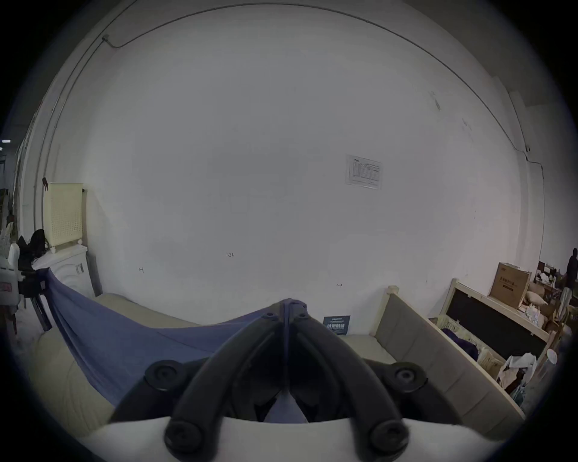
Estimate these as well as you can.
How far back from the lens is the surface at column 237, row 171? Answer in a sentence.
The surface at column 237, row 171 has a depth from the camera of 78.9 cm.
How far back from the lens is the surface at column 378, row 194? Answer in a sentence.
The surface at column 378, row 194 has a depth from the camera of 85.7 cm.
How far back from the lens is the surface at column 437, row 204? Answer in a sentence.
The surface at column 437, row 204 has a depth from the camera of 89.8 cm.
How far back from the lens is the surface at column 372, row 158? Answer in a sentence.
The surface at column 372, row 158 has a depth from the camera of 82.6 cm.
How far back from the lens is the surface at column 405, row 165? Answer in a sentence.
The surface at column 405, row 165 has a depth from the camera of 84.4 cm.
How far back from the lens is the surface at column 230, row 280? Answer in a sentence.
The surface at column 230, row 280 has a depth from the camera of 86.3 cm.
